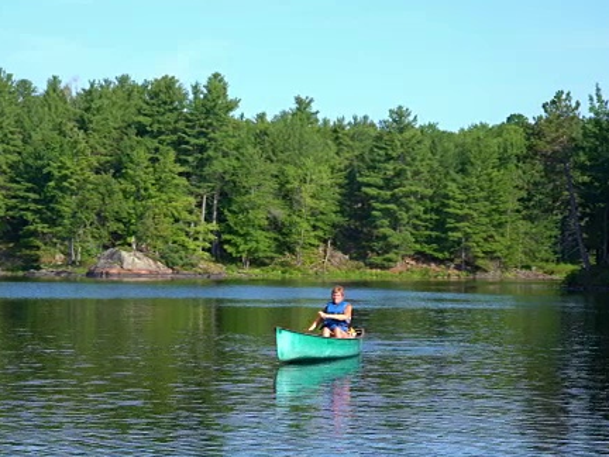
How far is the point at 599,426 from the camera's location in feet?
91.1

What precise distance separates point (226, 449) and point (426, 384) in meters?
12.3

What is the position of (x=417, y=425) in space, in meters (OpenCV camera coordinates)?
(2.68, 4.65, 27.64)

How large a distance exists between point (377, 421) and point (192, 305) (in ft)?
160

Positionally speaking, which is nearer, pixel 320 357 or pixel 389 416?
pixel 389 416

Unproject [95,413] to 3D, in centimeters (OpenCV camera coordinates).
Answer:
(-515, 456, 2851)

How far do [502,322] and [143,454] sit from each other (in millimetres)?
41114

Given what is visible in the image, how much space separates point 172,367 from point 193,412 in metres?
10.1

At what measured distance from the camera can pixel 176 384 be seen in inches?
1360

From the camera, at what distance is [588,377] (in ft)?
123

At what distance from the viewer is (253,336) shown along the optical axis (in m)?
52.0

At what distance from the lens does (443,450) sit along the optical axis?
24492mm

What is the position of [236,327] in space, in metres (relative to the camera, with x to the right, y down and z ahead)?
(-3.35, 4.86, 56.92)

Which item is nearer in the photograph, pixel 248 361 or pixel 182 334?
pixel 248 361

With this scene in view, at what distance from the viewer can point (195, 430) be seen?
2637 centimetres

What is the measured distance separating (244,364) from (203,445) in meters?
15.7

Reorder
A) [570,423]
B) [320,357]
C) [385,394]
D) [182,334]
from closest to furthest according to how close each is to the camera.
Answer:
[570,423], [385,394], [320,357], [182,334]

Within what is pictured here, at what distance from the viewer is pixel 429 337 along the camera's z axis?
5198 centimetres

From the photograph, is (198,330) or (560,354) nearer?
(560,354)

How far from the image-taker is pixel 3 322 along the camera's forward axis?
2296 inches

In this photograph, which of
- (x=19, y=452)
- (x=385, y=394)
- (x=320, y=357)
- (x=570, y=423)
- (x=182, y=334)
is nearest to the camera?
(x=19, y=452)

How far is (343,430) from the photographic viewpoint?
1058 inches

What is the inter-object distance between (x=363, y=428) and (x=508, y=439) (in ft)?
11.2
